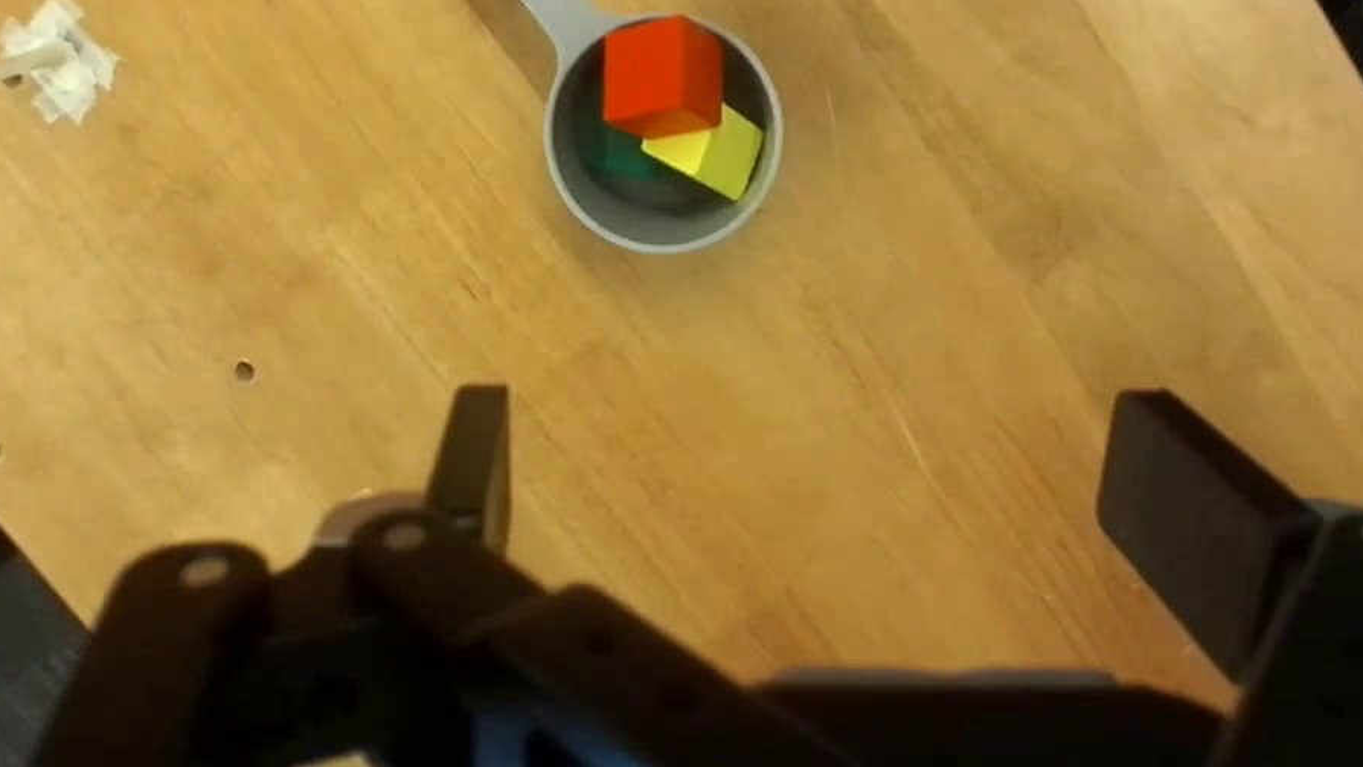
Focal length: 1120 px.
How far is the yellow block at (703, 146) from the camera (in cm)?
40.1
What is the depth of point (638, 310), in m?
0.482
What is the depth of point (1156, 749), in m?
0.088
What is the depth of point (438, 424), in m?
0.503
